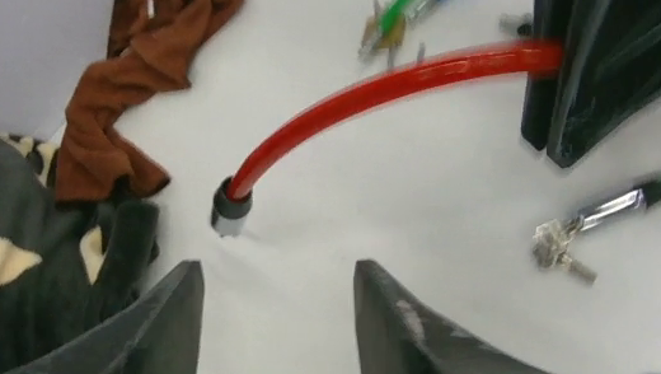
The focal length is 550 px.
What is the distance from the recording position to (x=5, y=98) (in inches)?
24.63

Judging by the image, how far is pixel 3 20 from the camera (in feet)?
1.946

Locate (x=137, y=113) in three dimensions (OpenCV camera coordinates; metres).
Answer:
(-0.215, -0.081, 0.598)

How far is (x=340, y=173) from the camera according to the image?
0.458 meters

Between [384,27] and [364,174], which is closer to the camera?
[364,174]

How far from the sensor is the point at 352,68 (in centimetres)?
50.5

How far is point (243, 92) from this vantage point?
1.795ft

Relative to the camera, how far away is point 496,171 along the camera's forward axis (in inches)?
15.98

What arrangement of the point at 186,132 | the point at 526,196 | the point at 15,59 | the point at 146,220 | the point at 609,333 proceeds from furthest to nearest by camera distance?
the point at 15,59
the point at 186,132
the point at 146,220
the point at 526,196
the point at 609,333

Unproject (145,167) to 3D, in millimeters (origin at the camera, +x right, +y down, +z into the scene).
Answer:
(-185, -20, 534)

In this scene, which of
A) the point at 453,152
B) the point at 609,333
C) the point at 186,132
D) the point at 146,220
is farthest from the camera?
the point at 186,132

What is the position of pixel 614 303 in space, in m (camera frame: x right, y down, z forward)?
(0.169, 0.070, 0.339)

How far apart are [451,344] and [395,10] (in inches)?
18.33

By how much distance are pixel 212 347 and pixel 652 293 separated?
12.02 inches

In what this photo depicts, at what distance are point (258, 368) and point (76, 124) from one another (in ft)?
1.137

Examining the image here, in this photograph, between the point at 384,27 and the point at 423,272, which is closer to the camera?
the point at 423,272

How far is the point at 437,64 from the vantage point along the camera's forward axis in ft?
0.717

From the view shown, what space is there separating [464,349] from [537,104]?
162 mm

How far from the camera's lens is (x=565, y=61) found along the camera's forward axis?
0.206 meters

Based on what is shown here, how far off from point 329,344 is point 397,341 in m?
0.316

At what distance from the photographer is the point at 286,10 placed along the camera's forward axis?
0.577 m

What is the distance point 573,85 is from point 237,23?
18.08 inches

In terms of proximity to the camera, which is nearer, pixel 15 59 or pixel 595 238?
pixel 595 238
